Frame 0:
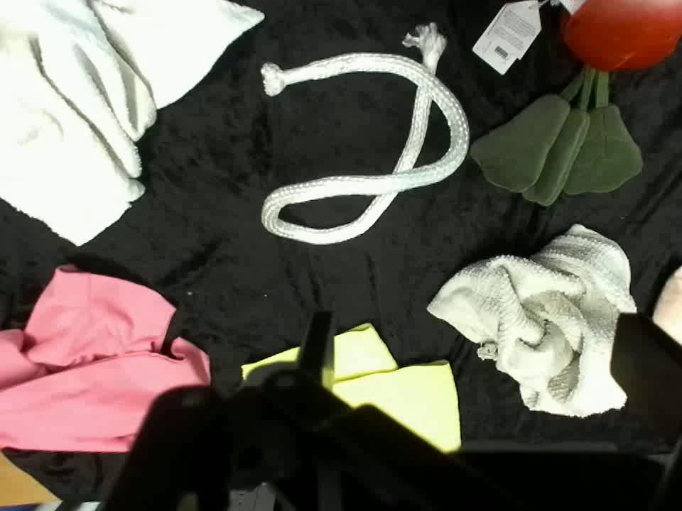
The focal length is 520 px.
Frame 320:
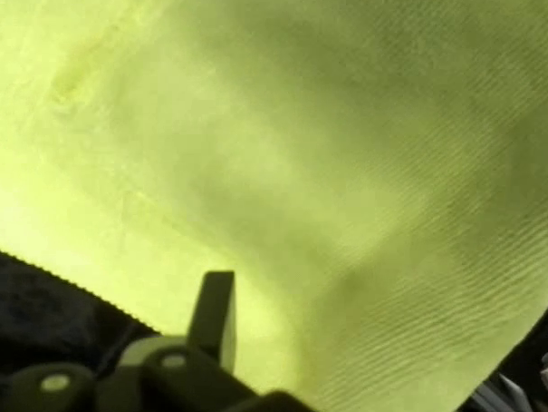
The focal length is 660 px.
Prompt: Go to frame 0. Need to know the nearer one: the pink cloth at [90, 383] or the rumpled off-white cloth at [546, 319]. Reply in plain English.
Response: Between the pink cloth at [90, 383] and the rumpled off-white cloth at [546, 319], the lens is nearest to the rumpled off-white cloth.

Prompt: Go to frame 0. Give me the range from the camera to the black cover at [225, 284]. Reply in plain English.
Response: Along the camera's viewing axis, the black cover at [225, 284] is 52.1 cm out.

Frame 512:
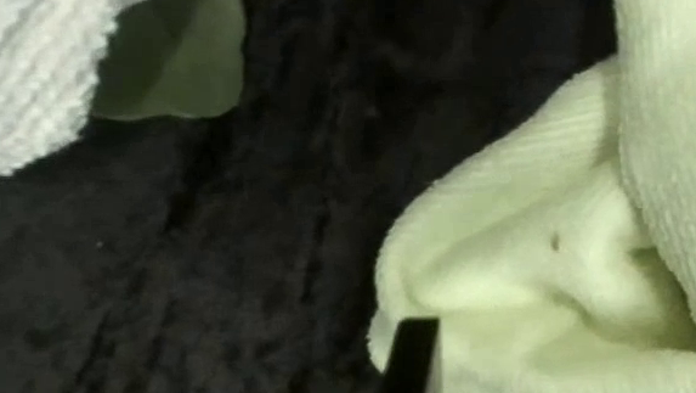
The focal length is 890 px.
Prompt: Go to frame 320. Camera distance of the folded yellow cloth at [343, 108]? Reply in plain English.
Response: The camera is separated from the folded yellow cloth at [343, 108] by 18.4 cm.

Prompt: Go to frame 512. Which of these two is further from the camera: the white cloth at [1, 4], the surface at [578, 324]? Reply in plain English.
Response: Seen from the camera, of the white cloth at [1, 4] and the surface at [578, 324] the further one is the surface at [578, 324].

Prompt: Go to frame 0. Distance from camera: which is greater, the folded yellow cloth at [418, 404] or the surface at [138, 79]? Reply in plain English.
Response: When the folded yellow cloth at [418, 404] and the surface at [138, 79] are compared by camera distance, the farther is the folded yellow cloth at [418, 404].

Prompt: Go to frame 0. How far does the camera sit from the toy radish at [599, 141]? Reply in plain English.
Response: The z-distance from the camera to the toy radish at [599, 141] is 40.6 cm.

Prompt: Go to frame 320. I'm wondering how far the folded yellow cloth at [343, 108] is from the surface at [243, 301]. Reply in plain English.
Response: The Euclidean distance from the surface at [243, 301] to the folded yellow cloth at [343, 108] measures 7.1 cm.

